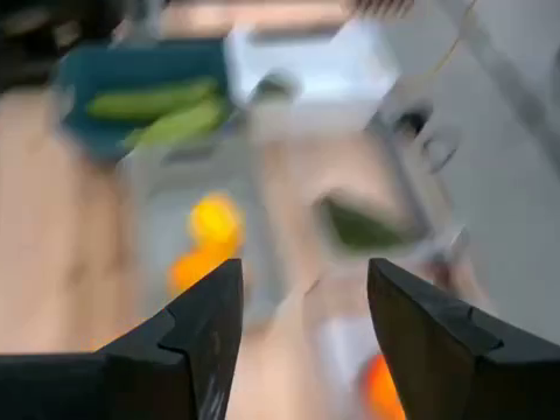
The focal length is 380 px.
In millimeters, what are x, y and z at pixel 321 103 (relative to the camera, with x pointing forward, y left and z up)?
(454, -49, 127)

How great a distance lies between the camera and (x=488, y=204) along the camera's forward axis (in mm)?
1566

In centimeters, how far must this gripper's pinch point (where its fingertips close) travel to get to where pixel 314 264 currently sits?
32.6

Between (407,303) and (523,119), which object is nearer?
(407,303)

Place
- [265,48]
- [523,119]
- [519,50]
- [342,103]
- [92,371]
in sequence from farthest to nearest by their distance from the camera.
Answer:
[519,50] > [523,119] > [265,48] > [342,103] > [92,371]

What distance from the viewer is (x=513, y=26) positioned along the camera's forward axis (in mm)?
2249

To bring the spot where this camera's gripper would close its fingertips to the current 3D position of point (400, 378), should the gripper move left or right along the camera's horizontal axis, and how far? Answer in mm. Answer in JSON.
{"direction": "right", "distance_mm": 20}

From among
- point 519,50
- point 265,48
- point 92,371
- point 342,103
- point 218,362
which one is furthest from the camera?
point 519,50

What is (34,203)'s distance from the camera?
430 mm

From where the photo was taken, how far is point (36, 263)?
15.60 inches

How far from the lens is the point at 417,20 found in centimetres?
219.2

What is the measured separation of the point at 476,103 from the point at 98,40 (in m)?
1.86

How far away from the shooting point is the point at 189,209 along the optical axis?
44.5cm

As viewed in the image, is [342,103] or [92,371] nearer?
[92,371]

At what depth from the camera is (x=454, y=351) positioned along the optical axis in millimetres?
65

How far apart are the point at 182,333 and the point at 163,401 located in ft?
0.05

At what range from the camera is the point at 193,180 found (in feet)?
1.48

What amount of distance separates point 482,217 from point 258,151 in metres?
1.33

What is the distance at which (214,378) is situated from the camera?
7.3 cm

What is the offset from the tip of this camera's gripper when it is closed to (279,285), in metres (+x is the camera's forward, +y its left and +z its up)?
(0.256, 0.008, -0.053)

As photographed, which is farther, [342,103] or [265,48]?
[265,48]

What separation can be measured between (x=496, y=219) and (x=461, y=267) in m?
1.31

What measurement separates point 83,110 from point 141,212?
16.2 cm

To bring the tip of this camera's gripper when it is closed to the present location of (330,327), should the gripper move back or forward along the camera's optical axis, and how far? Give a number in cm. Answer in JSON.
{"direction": "forward", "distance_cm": 28.8}

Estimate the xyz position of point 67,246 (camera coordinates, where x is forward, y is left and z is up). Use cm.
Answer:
(40.9, 23.5, -4.1)

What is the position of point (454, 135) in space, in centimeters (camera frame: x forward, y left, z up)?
(175.0, -79.5, 33.8)

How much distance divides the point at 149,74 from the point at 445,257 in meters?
0.42
